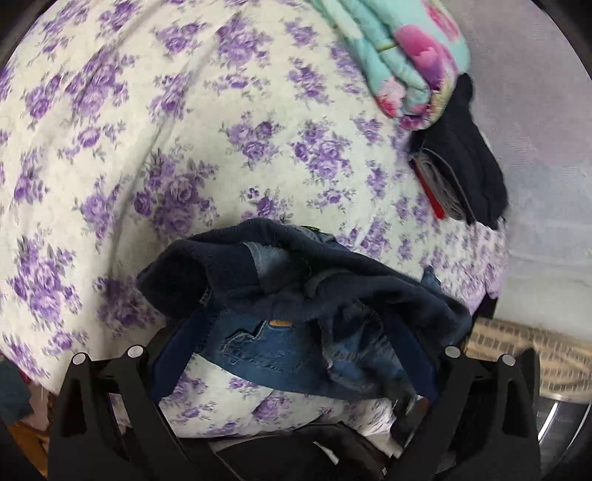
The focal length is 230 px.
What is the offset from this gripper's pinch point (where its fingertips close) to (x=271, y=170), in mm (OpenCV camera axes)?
(-21, -104, 76)

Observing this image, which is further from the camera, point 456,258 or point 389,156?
point 456,258

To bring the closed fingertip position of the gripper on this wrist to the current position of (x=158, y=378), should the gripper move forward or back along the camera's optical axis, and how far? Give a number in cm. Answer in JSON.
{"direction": "back", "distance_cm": 7.3}

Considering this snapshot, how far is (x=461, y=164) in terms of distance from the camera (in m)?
0.27

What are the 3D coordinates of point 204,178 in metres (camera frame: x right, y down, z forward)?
(-0.074, -0.054, 0.173)

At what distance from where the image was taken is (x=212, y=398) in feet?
0.62

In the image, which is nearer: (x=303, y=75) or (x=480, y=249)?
(x=303, y=75)

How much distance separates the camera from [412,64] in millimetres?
208

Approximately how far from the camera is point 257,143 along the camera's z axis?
0.19m

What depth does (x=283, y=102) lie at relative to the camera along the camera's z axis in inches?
7.79

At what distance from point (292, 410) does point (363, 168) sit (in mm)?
355

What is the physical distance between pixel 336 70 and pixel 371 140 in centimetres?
10.7

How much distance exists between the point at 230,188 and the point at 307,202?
8.2 cm

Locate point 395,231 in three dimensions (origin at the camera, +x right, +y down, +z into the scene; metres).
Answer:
(0.169, -0.020, 0.354)

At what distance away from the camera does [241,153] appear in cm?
18.7

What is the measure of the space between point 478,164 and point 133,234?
54.9 cm

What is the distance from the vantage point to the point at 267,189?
0.21 metres

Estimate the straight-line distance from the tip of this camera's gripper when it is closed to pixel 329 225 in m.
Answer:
0.14

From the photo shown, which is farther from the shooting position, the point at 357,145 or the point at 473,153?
the point at 473,153

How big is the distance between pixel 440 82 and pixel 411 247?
0.30 metres

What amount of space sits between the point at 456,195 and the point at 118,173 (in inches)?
19.53

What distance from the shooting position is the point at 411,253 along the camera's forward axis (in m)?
0.40

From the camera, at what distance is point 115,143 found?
0.399ft

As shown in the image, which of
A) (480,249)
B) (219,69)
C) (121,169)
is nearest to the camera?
(121,169)

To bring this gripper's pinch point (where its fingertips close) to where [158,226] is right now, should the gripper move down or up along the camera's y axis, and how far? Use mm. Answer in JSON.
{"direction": "up", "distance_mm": 48}

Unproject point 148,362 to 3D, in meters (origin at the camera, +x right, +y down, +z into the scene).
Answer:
(-0.052, 0.042, 0.061)

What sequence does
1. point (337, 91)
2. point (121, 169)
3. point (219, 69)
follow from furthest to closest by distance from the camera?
point (337, 91) > point (219, 69) > point (121, 169)
